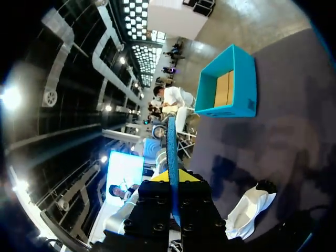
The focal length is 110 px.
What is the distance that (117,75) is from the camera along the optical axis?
18.751 ft

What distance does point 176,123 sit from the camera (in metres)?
1.84

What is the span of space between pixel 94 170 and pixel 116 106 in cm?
438.8

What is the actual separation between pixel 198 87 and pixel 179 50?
720.6 cm

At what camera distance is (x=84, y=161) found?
4.06 m

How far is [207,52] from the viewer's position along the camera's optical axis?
9.202 feet

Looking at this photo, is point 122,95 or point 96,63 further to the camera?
point 122,95

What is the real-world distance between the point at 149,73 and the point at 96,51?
4.47 meters

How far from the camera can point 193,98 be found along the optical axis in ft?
7.52

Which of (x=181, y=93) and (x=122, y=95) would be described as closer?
(x=181, y=93)

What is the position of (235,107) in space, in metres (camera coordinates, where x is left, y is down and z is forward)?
(-0.207, -0.077, 0.337)

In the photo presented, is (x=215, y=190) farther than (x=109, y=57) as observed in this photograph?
No

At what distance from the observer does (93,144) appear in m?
4.83

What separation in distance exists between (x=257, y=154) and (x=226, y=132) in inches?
9.34

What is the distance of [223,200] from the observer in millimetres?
428

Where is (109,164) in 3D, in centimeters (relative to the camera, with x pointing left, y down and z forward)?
(117.5, 61.8, 162.9)

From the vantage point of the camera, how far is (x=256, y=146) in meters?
0.34
